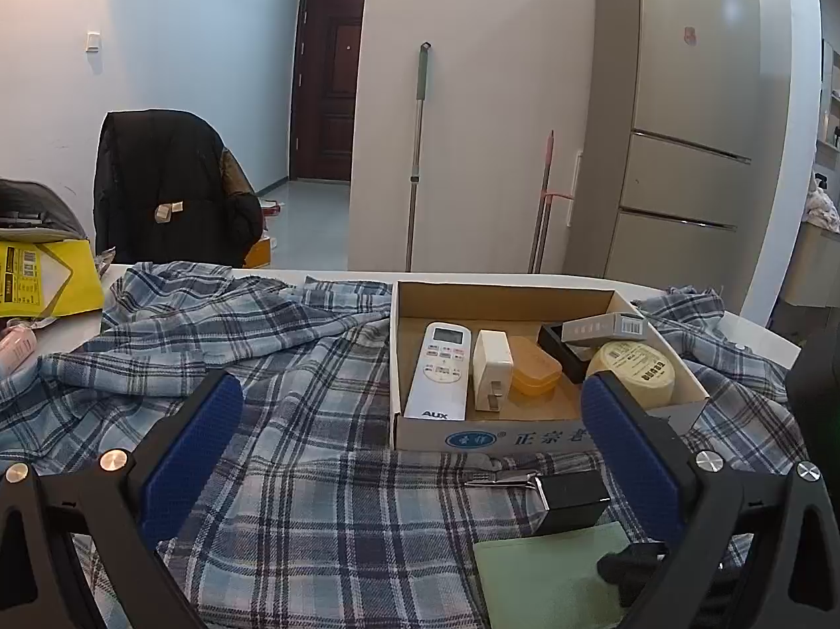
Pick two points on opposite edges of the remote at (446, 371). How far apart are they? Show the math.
Actual size ~ 3.9 cm
Opposite edges: (416, 369), (467, 374)
Size in pixels = sqrt((467 - 416)**2 + (374 - 369)**2) = 51 px
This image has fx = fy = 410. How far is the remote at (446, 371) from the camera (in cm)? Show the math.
Distance from the camera = focal length * actual size / size in pixels = 410 * 3.9 / 51 = 31.4 cm
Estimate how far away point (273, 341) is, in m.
0.334
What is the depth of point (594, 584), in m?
0.142
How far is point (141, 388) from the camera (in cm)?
23.5
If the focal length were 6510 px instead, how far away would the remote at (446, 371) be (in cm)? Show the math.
Distance from the camera = focal length * actual size / size in pixels = 6510 * 3.9 / 51 = 497.8 cm
